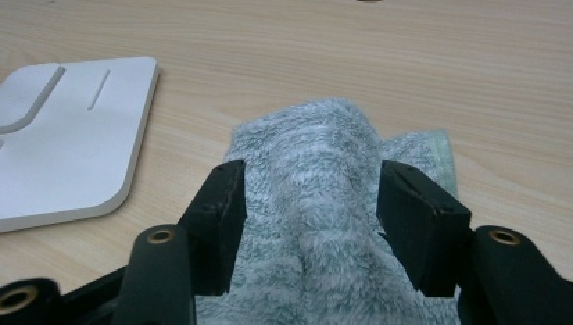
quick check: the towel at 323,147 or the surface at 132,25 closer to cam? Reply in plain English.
From the camera's viewpoint, the closer of the towel at 323,147 and the surface at 132,25 is the towel at 323,147.
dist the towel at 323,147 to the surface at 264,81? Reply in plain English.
The towel at 323,147 and the surface at 264,81 are 132 mm apart.
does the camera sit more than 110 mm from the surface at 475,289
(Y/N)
N.
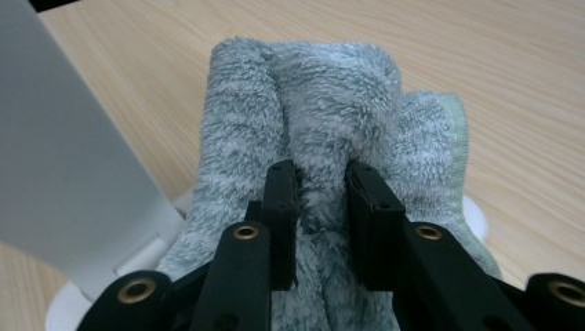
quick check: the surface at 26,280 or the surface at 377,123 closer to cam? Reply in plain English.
From the camera's viewpoint, the closer of the surface at 26,280 and the surface at 377,123 is the surface at 377,123.
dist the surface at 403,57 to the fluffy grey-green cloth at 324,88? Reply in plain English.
The surface at 403,57 and the fluffy grey-green cloth at 324,88 are 177 mm apart.
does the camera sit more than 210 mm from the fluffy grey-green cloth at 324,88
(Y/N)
N.
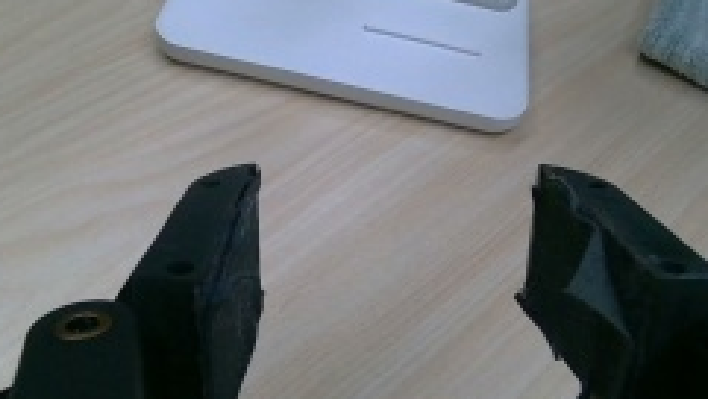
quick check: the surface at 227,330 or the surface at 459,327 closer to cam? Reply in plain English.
From the camera's viewpoint, the closer of the surface at 227,330 and the surface at 459,327 is the surface at 227,330.
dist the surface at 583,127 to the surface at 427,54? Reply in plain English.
The surface at 583,127 and the surface at 427,54 are 81 mm apart.
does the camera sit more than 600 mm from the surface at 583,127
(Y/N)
N.
